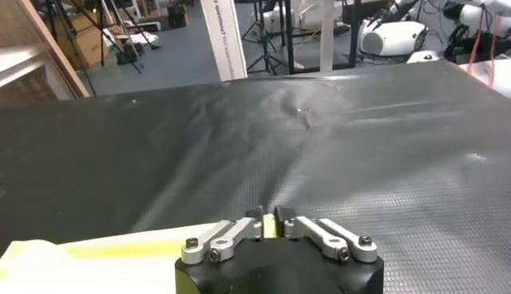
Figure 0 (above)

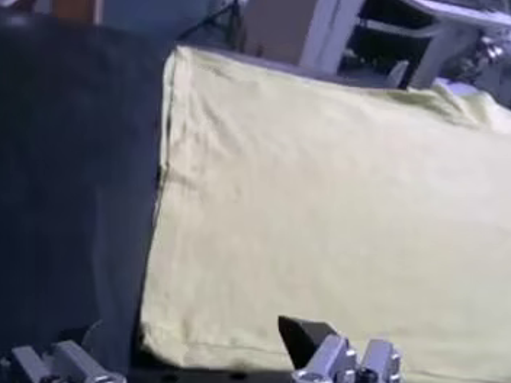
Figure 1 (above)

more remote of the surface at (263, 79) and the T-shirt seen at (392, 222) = surface at (263, 79)
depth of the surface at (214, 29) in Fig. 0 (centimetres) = 101
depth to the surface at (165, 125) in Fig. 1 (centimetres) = 45
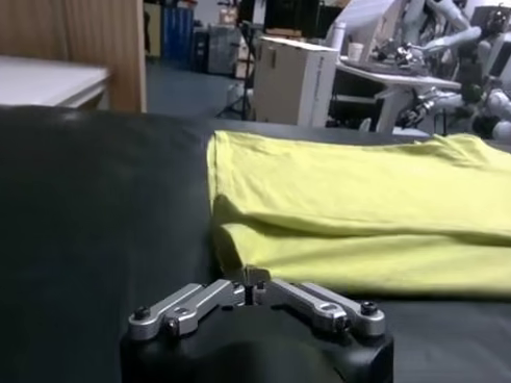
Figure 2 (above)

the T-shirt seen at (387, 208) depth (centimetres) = 36
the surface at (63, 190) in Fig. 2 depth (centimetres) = 33
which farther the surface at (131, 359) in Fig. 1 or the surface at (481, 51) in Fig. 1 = surface at (481, 51) in Fig. 1
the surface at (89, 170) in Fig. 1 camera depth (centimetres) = 36
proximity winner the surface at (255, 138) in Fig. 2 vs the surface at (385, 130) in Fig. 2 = surface at (255, 138) in Fig. 2
